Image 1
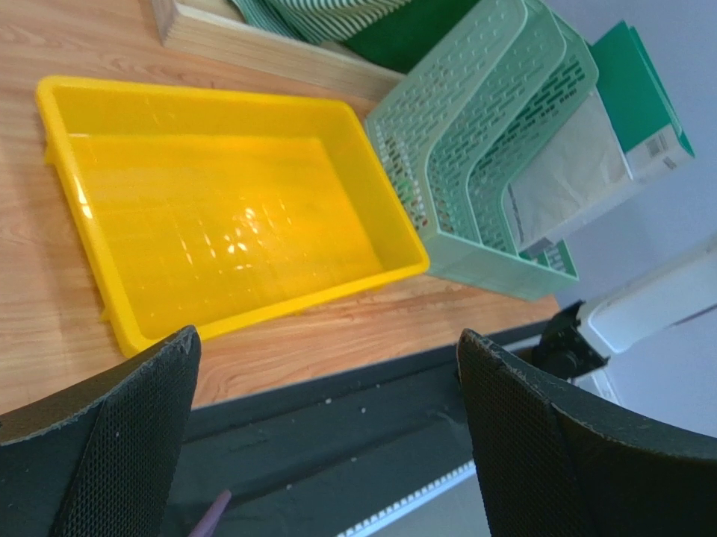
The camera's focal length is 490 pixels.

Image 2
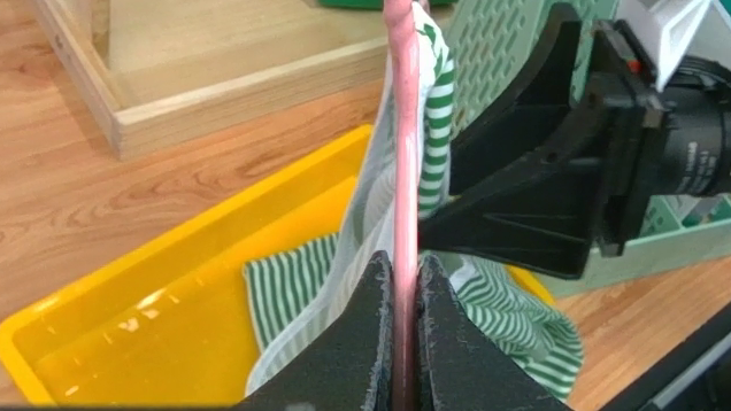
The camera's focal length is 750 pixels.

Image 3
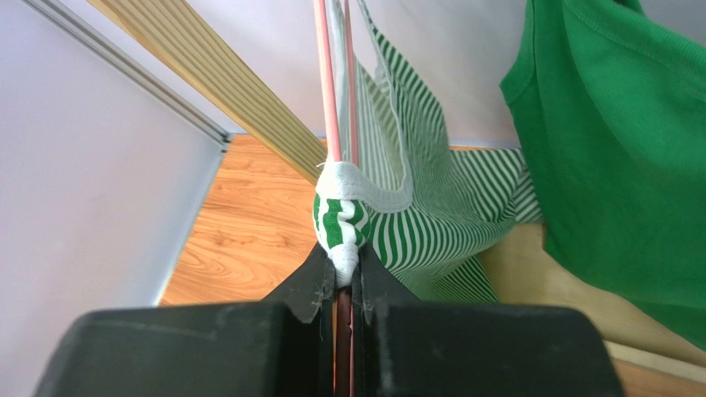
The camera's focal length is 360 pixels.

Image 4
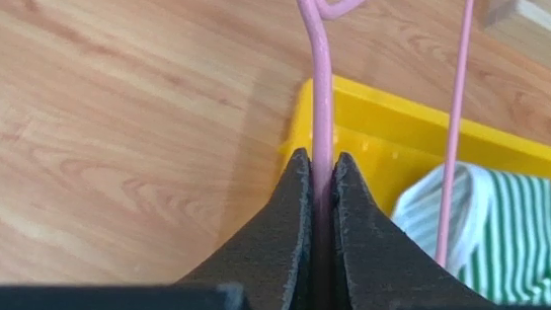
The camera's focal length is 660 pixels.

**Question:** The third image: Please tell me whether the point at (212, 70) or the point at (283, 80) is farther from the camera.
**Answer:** The point at (283, 80) sits farther back.

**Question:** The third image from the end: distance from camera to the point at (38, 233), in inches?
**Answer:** Roughly 24.7 in.

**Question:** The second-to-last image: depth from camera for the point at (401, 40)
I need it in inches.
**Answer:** 18.4 in.

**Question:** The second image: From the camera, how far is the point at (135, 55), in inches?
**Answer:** Roughly 29.8 in from the viewpoint.

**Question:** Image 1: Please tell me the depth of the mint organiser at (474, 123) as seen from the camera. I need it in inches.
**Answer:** 26.6 in, roughly.

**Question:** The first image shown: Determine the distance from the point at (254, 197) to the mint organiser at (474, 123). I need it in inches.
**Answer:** Looks like 13.0 in.

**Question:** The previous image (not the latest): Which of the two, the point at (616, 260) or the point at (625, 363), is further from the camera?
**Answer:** The point at (625, 363) lies farther out.

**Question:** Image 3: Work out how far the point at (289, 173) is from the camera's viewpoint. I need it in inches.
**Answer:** Roughly 31.4 in from the viewpoint.

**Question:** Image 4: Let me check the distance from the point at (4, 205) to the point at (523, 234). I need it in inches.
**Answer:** Somewhere around 13.4 in.

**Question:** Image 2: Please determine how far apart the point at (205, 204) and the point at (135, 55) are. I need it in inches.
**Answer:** Just about 7.4 in.

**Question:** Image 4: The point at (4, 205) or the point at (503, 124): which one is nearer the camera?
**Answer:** That would be the point at (4, 205).

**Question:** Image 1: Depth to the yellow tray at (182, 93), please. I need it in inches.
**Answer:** 18.2 in.

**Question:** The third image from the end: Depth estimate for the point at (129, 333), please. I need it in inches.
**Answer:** I'd say 23.5 in.

